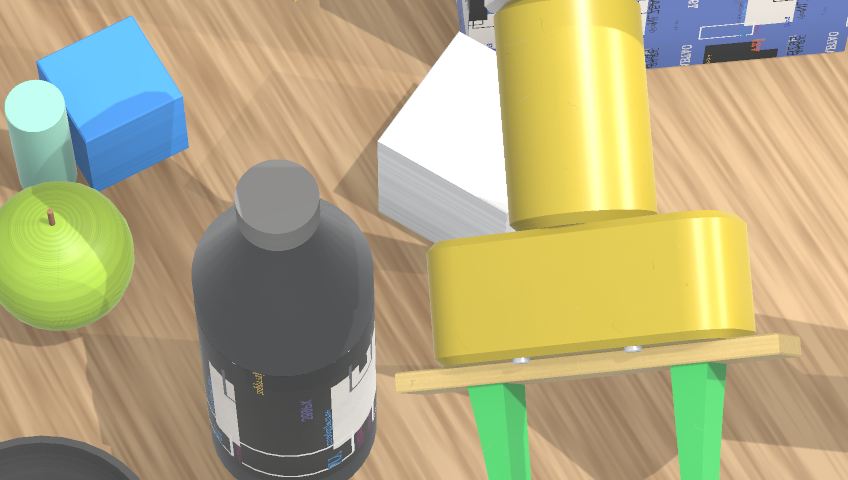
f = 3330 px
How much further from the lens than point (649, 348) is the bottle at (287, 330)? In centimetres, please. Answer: 27 cm
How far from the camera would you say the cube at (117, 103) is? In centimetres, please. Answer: 136 cm
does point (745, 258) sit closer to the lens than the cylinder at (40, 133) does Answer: Yes
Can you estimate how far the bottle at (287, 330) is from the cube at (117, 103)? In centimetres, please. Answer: 20 cm
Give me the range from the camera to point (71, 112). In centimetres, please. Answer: 136 cm
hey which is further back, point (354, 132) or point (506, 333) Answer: Point (354, 132)
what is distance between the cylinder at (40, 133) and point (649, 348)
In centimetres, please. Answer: 46 cm
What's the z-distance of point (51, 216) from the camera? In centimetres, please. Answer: 132 cm
